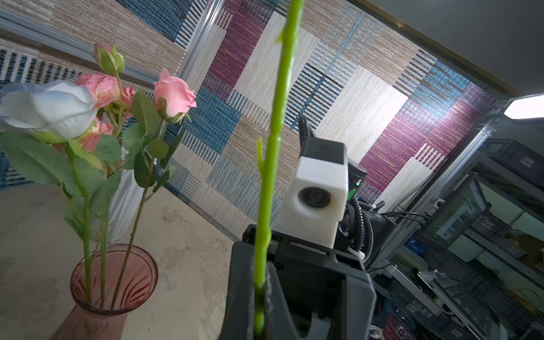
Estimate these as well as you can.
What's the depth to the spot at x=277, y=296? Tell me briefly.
Approximately 7 centimeters.
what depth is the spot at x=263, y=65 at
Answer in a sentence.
I'd estimate 72 centimeters.
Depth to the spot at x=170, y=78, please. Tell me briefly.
Somewhere near 27 centimeters.
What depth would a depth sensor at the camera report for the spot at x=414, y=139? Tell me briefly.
Roughly 66 centimeters.
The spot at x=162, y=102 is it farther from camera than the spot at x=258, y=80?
No
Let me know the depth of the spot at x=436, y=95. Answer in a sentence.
It's roughly 63 centimeters from the lens.
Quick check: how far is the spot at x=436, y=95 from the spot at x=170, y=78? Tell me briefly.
Straight line: 80 centimeters.
